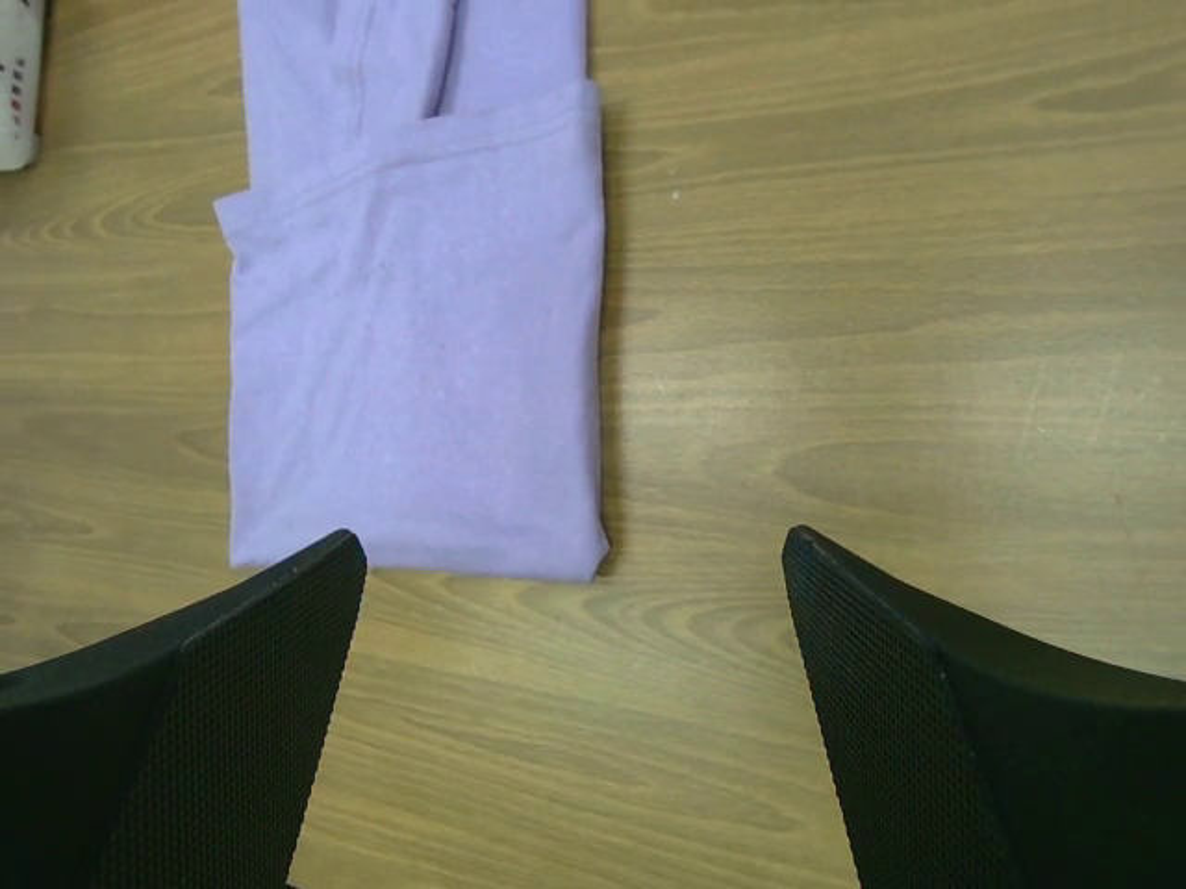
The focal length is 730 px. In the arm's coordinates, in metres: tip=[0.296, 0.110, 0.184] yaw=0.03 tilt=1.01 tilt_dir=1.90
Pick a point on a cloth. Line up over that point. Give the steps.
Cloth: at (417, 250)
Where the gripper would land: (757, 521)
Error right in the image ≈ -0.165 m
Error up in the image ≈ 0.137 m
Image right, in the arm's axes = (cos(yaw), sin(yaw)) = (cos(0.03), sin(0.03)) = (1.000, 0.030)
Image up, in the arm's axes = (-sin(yaw), cos(yaw)) = (-0.030, 1.000)
Move = error right × image right + error up × image up = -0.165 × (1.000, 0.030) + 0.137 × (-0.030, 1.000) = (-0.169, 0.132) m
Goal = tip + move = (0.296, 0.110) + (-0.169, 0.132) = (0.127, 0.242) m
Length of the move = √((-0.169)² + 0.132²) = 0.214 m
Already lined up (within 0.02 m)? 0.214 ≥ 0.02, so no
